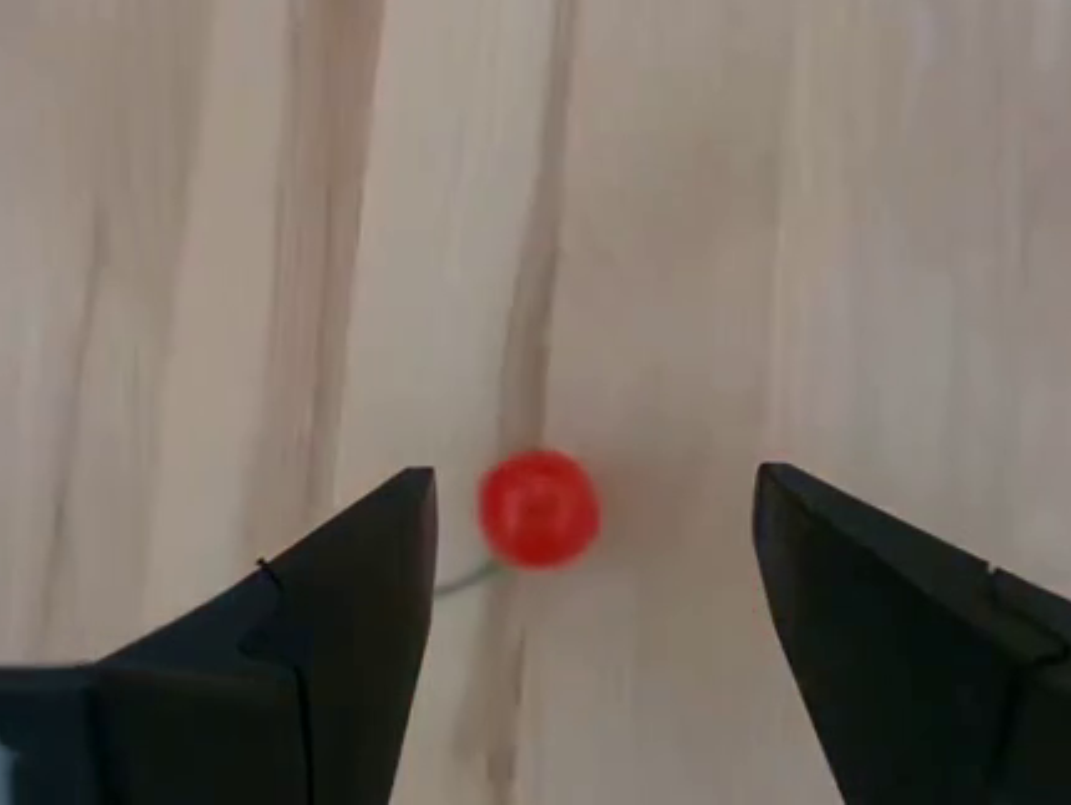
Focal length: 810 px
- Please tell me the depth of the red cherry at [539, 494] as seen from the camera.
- 15.7 centimetres.
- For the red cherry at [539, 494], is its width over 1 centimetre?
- Yes.
